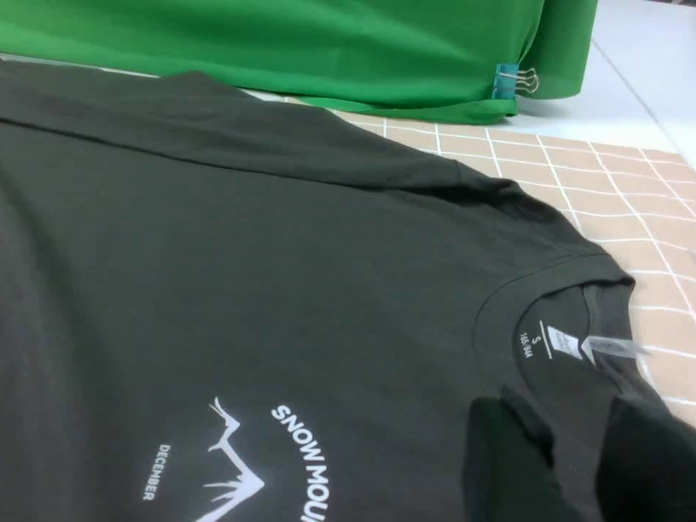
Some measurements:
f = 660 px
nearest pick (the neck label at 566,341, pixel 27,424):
Pixel 27,424
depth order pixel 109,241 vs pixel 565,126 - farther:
Pixel 565,126
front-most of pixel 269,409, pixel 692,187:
Pixel 269,409
